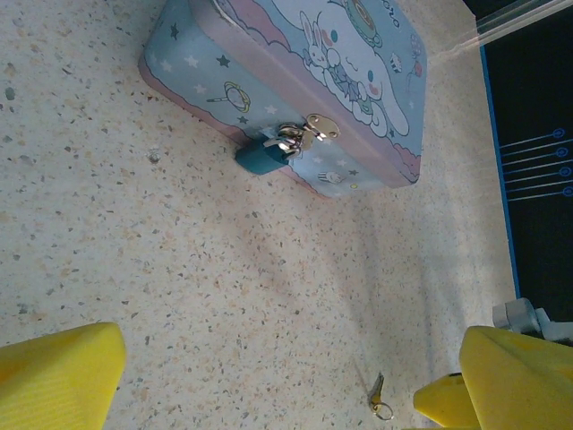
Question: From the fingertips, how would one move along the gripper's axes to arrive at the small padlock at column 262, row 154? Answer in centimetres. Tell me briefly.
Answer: Roughly 1.8 cm left, 1.0 cm up and 13.5 cm forward.

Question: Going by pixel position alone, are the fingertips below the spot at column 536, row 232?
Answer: Yes.

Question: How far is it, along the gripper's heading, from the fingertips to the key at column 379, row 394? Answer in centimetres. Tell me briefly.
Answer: That'd be 12.5 cm.

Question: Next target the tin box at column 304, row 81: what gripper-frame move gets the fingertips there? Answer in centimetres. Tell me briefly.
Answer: Roughly 0.5 cm right, 5.4 cm up and 10.7 cm forward.

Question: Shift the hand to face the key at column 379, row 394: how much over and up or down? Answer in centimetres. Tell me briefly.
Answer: Shift it 7.5 cm right and 19.5 cm down.

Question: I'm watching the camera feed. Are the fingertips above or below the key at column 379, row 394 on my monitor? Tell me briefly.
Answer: In the picture, the fingertips are above the key at column 379, row 394.

